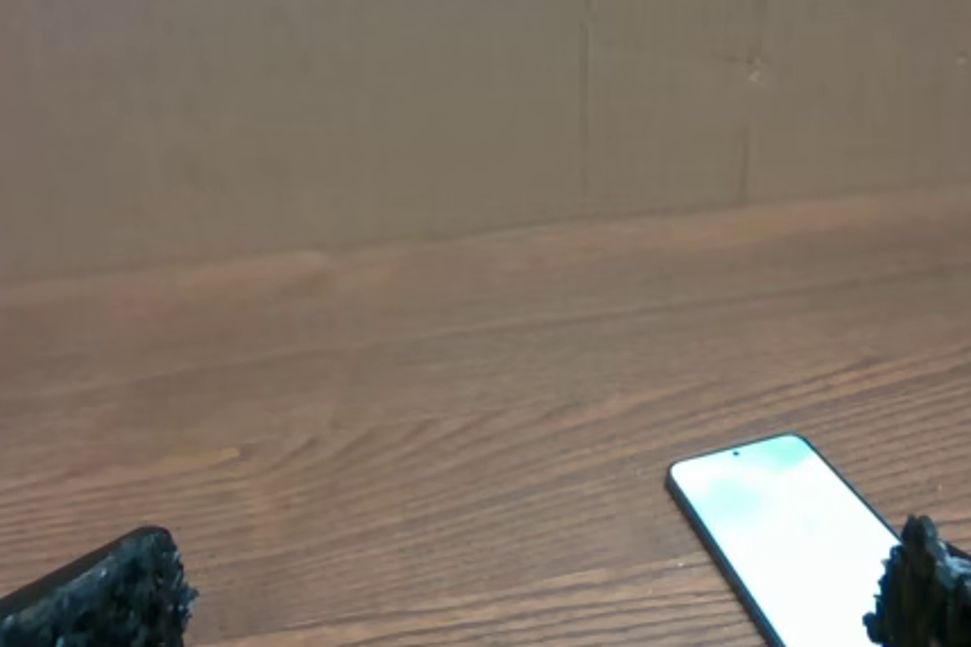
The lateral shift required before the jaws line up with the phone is 109 mm to the right.
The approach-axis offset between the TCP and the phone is 168 mm.
